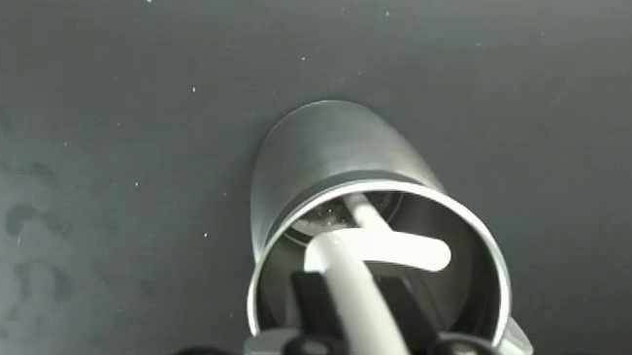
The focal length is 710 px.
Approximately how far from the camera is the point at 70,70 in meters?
0.443

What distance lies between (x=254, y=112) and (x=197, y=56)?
0.050 meters

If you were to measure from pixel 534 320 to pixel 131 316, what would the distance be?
271 mm

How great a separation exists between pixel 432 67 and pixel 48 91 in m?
0.241

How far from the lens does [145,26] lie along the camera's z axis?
440 millimetres

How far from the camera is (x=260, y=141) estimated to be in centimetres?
45.7

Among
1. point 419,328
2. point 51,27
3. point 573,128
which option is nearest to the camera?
point 419,328

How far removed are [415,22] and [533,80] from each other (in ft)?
0.261

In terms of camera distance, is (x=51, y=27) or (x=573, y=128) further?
(x=573, y=128)

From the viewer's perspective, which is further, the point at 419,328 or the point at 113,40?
the point at 113,40

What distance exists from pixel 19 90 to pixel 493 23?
0.968 ft

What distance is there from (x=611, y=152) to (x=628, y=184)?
0.024m

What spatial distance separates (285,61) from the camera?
449 mm

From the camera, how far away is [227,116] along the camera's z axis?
1.487 feet

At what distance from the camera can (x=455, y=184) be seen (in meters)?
0.470

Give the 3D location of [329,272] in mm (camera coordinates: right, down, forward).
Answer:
(3, 22, 169)

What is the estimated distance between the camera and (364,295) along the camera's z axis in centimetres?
15.2

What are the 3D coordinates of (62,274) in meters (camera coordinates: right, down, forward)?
(-0.174, 0.066, 0.468)

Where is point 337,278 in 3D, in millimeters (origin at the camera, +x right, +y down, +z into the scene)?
(5, 23, 162)

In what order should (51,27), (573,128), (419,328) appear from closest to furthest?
(419,328)
(51,27)
(573,128)

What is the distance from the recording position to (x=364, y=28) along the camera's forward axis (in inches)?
17.62

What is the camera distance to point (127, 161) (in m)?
0.455
